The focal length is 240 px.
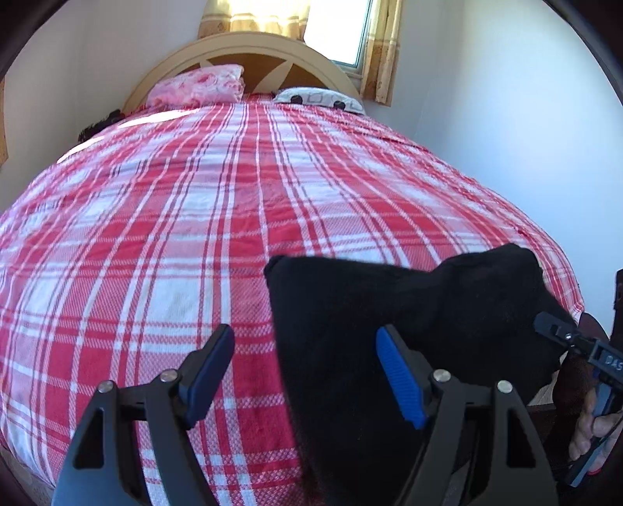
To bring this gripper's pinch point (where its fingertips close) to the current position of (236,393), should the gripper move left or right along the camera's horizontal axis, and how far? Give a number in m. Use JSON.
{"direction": "left", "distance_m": 0.042}

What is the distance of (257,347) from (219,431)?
0.209ft

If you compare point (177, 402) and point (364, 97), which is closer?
point (177, 402)

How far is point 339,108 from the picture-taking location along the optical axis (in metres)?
1.223

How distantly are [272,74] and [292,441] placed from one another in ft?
6.156

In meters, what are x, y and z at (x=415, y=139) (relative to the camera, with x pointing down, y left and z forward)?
(-1.191, -1.053, 1.850)

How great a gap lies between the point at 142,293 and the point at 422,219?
306 mm

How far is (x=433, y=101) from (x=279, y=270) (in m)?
2.303

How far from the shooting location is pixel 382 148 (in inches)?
25.23

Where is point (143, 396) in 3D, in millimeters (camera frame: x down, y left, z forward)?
(46, 56, 60)

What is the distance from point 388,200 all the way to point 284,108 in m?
0.960

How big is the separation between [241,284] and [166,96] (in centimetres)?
130.5

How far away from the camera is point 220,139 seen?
0.458m

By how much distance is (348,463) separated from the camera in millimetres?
97

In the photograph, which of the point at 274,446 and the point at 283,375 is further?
the point at 283,375

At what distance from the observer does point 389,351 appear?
99 millimetres

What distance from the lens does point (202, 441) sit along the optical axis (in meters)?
0.102

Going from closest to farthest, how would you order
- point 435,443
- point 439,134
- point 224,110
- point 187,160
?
point 435,443 → point 187,160 → point 224,110 → point 439,134

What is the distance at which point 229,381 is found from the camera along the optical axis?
0.134m

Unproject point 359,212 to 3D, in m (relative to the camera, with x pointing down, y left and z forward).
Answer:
(-0.060, -0.063, 0.261)

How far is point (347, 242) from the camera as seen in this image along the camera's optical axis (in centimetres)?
22.3

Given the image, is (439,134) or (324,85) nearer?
(324,85)

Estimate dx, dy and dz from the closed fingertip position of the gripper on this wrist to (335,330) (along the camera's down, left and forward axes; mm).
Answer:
(6, -20, 14)

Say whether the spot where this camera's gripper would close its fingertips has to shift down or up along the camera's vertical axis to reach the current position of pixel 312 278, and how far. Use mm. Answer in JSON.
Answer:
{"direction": "up", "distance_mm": 26}

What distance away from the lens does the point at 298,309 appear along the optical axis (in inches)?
6.22

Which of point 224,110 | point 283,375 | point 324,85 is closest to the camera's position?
point 283,375

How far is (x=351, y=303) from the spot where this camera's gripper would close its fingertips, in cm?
4.0
